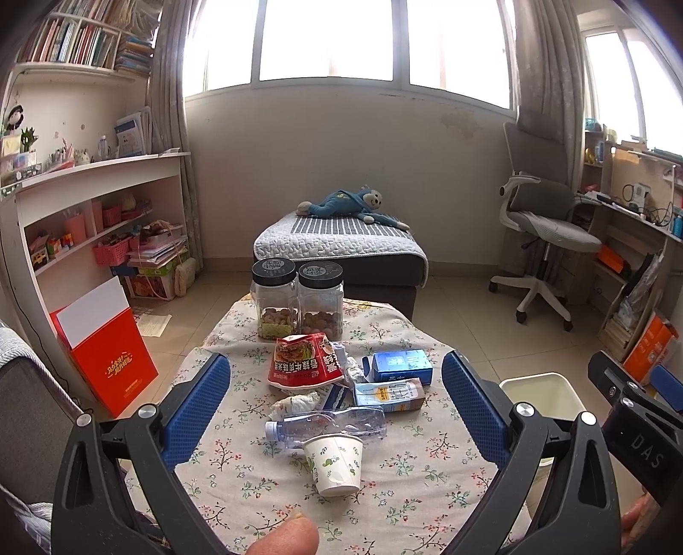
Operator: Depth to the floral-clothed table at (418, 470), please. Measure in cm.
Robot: 29.7 centimeters
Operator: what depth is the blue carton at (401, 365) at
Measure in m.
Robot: 0.452 meters
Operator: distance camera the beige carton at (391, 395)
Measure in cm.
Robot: 40.1 centimeters
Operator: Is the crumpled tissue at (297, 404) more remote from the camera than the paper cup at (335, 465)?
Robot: yes
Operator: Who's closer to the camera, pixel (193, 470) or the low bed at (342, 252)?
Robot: pixel (193, 470)
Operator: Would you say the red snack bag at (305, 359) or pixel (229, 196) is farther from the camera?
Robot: pixel (229, 196)
